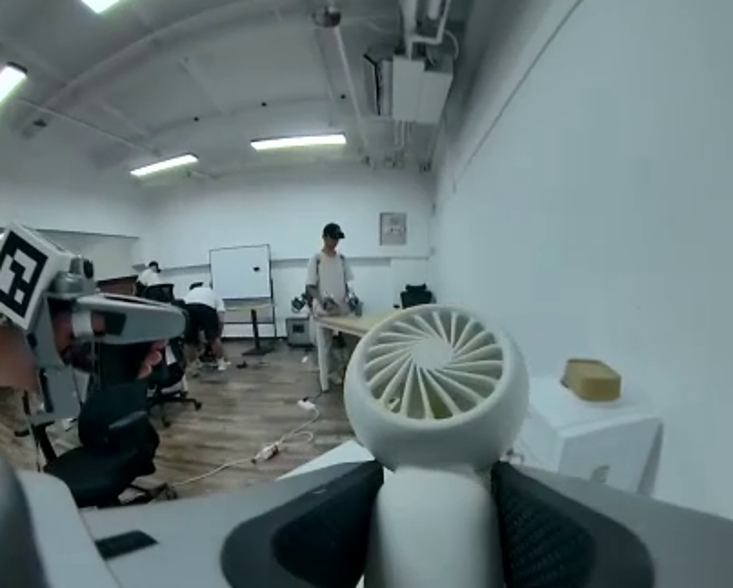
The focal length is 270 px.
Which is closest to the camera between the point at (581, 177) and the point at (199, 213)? The point at (581, 177) is nearer the lens.
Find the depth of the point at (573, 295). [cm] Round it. 77 cm from the camera.
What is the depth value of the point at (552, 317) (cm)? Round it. Depth: 91 cm.
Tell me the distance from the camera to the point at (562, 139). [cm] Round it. Somewhere near 81 cm.
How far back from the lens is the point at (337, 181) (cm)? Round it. I'd estimate 506 cm.
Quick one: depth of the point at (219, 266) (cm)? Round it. 525 cm, roughly.
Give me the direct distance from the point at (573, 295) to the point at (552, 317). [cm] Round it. It comes to 17 cm.
